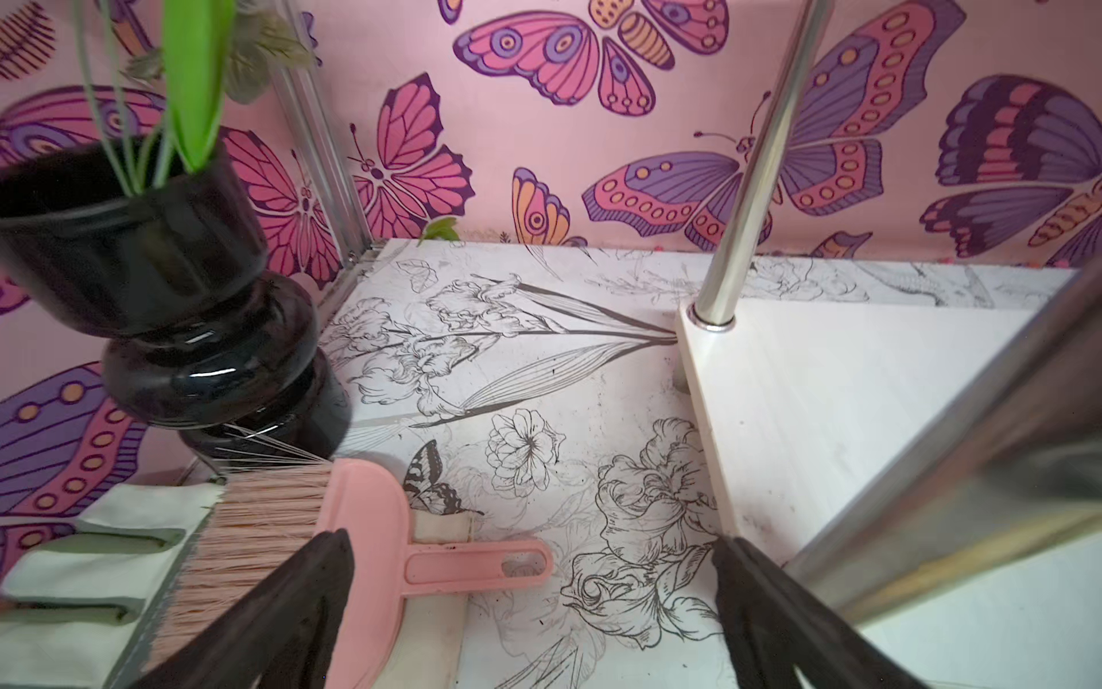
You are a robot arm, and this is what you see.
Camera-to-pink brush at [399, 568] range? Give it in inches. Digits only.
8.1

How long is the pink handle at [453, 568] from one end to the other? Give it in inches. Digits only.
3.1

What distance separates the black plant pot at [143, 268] from the camera? Give it in inches. Digits only.
6.5

depth of the pink handle at [453, 568]
Give it in inches. Digits only.
8.2

The pink brush at [399, 568] and the black plant pot at [143, 268]: distance? Give it in inches. Digits only.
6.9

